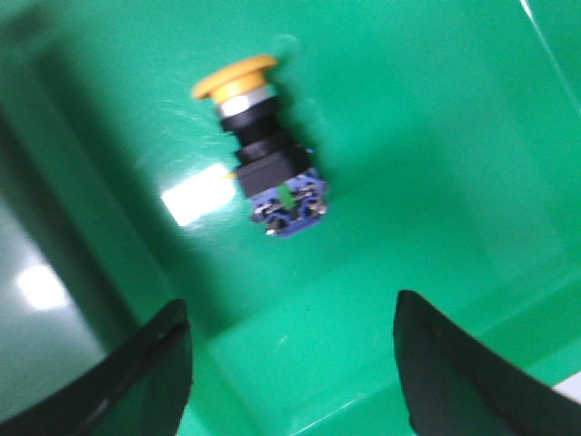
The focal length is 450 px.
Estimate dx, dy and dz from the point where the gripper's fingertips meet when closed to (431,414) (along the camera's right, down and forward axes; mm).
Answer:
(26, 10, -24)

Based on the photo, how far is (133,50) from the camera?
0.214 m

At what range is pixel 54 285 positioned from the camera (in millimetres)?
157

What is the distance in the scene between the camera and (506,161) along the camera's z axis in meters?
0.220

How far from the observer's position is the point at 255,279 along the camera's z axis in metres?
0.226

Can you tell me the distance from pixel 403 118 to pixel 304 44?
0.059 m

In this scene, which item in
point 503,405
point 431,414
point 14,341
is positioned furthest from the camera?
point 14,341

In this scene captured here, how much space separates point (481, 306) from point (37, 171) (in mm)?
212

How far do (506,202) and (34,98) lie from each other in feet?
0.739

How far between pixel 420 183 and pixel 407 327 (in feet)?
0.422

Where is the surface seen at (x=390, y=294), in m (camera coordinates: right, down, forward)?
(0.052, 0.044, 0.227)

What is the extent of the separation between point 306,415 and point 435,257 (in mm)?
106

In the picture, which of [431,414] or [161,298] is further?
[161,298]

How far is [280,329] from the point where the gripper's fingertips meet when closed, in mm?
117

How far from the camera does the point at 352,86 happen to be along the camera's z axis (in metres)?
0.215

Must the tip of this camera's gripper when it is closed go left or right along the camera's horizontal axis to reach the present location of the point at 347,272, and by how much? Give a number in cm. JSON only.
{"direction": "right", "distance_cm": 2.7}

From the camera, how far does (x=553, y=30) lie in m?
0.210

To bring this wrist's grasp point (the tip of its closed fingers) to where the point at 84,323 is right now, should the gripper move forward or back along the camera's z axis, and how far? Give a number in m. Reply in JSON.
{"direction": "forward", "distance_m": 0.043}

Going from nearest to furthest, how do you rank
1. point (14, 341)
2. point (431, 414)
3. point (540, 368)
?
1. point (431, 414)
2. point (14, 341)
3. point (540, 368)

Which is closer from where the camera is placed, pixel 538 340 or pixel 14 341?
pixel 14 341

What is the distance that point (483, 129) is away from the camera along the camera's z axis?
21.8 centimetres

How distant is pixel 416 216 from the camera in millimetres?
223

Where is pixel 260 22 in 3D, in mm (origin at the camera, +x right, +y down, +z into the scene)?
(-13, -87, 212)

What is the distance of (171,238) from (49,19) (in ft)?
0.380

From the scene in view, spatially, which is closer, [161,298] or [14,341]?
[14,341]

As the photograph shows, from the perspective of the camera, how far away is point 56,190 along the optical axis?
0.175 m

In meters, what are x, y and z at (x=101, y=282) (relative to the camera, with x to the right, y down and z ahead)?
(-0.070, 0.028, 0.170)
